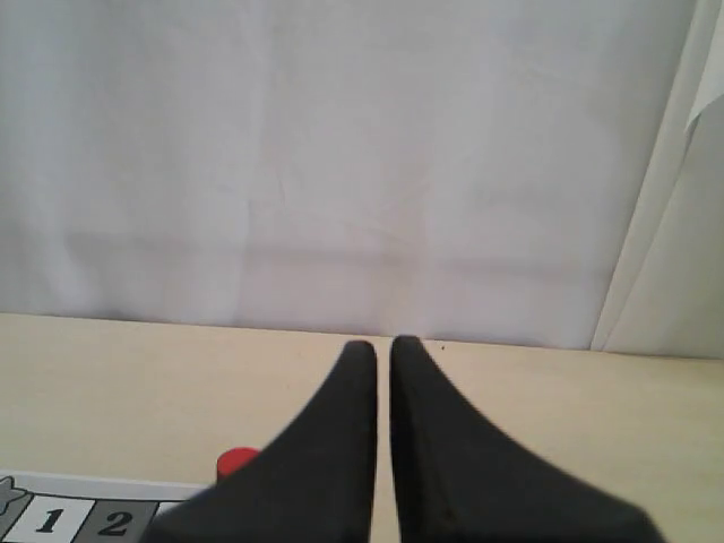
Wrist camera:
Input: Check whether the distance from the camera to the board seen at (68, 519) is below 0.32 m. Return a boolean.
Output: false
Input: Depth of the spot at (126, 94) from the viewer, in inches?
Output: Looks like 25.5 in.
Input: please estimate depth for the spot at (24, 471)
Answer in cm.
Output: It's roughly 45.0 cm from the lens.
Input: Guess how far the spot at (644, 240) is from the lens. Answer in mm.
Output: It's about 704 mm away.
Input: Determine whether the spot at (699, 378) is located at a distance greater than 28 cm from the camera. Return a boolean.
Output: true
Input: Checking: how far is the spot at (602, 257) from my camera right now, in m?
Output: 0.716 m from the camera.
